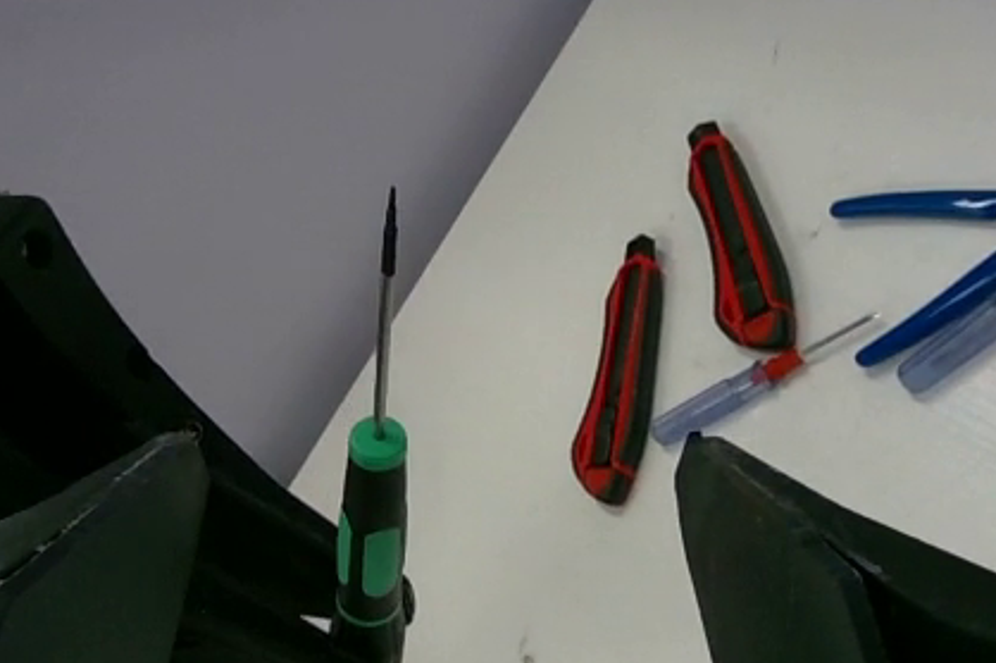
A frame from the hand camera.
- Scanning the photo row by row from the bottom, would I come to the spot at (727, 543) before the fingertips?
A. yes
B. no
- A
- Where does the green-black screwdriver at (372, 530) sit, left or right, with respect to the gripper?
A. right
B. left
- B
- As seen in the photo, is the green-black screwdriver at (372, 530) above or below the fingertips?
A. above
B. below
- B
